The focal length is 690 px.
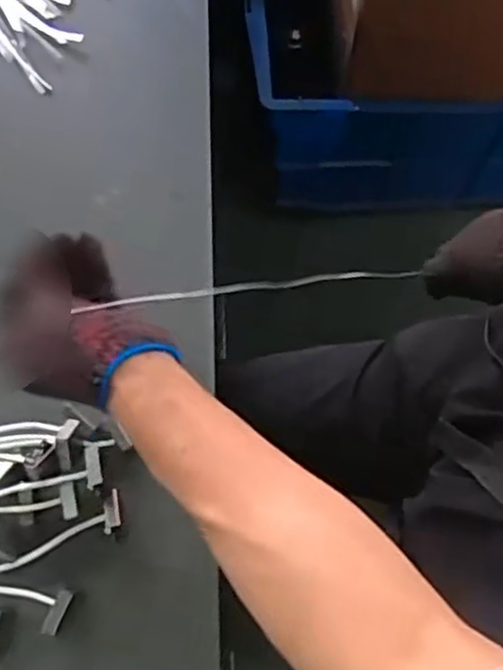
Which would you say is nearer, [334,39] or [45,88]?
[45,88]

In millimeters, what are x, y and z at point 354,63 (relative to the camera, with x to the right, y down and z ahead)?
(149, -395, 948)

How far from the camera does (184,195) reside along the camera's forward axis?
0.664m

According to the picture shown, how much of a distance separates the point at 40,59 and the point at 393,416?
0.501 m

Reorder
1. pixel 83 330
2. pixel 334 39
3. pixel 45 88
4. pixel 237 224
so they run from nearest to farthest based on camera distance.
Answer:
1. pixel 83 330
2. pixel 45 88
3. pixel 334 39
4. pixel 237 224

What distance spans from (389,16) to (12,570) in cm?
73.5

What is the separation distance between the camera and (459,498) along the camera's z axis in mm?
509

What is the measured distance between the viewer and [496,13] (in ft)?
2.550

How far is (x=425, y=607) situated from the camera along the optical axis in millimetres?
377

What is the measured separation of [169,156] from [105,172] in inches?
2.53

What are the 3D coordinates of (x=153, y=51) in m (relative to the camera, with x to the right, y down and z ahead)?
(-0.101, -0.295, 0.688)

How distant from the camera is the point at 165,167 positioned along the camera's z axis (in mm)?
668

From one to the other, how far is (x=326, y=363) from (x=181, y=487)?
0.865ft

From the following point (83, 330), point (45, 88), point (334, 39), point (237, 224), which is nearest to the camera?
point (83, 330)

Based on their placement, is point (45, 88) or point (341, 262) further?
point (341, 262)

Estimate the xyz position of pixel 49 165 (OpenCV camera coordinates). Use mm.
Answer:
(-200, -171, 679)

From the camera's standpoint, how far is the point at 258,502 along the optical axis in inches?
15.87

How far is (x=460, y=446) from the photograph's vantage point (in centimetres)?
52.7

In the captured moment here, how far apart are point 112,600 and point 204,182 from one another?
375 millimetres

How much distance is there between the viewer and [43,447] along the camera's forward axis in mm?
576

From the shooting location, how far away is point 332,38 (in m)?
1.109

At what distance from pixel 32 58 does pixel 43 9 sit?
6.0 cm

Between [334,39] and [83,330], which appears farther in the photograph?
[334,39]
